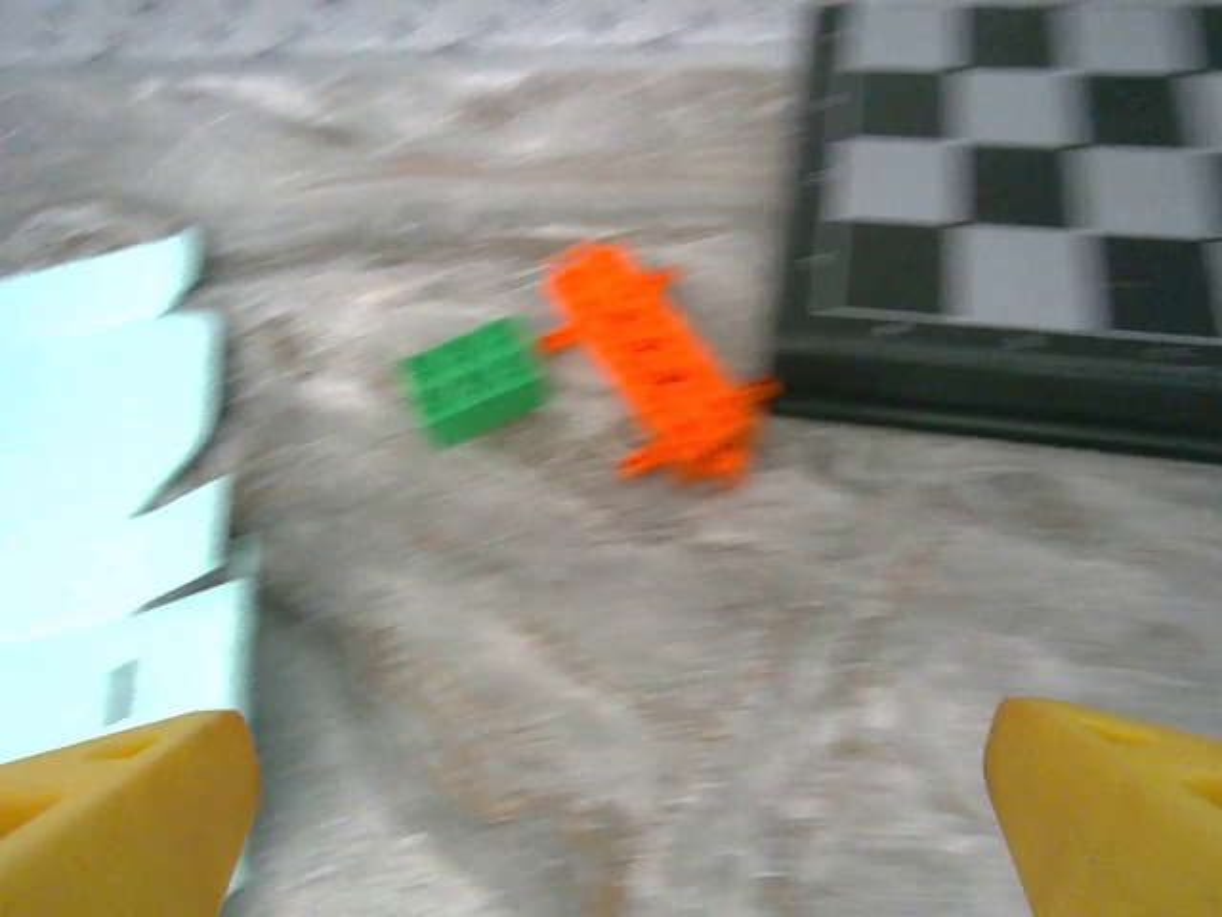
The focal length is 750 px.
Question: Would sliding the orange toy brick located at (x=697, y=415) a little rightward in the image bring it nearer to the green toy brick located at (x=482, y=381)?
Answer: No

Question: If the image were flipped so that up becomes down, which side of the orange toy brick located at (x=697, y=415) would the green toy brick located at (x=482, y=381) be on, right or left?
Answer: Left

